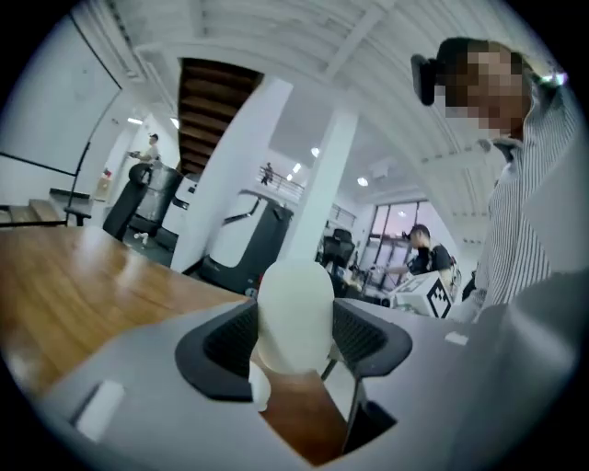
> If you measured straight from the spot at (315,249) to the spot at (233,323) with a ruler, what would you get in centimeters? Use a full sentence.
The segment joining the spot at (315,249) and the spot at (233,323) has a length of 101.6 centimeters.
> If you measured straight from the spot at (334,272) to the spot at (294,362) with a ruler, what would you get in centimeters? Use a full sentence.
The segment joining the spot at (334,272) and the spot at (294,362) has a length of 135.4 centimeters.
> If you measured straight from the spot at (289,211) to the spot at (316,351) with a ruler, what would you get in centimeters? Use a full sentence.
The segment joining the spot at (289,211) and the spot at (316,351) has a length of 139.3 centimeters.
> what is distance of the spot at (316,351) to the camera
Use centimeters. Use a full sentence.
Looking through the camera, the spot at (316,351) is about 8.2 centimeters away.
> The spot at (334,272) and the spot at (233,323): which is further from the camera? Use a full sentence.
Of the pair the spot at (334,272) and the spot at (233,323), the one farther out is the spot at (334,272).
